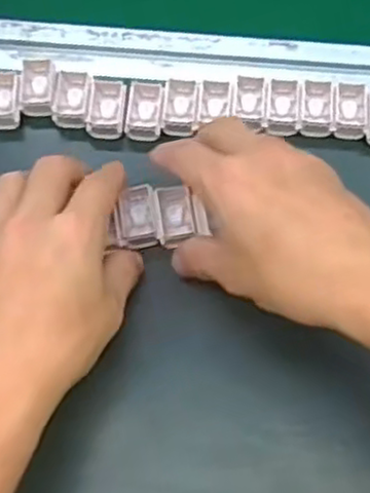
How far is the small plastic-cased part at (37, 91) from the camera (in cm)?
45.4
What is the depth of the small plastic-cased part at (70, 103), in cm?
45.0
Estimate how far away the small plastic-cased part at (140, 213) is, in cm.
42.1
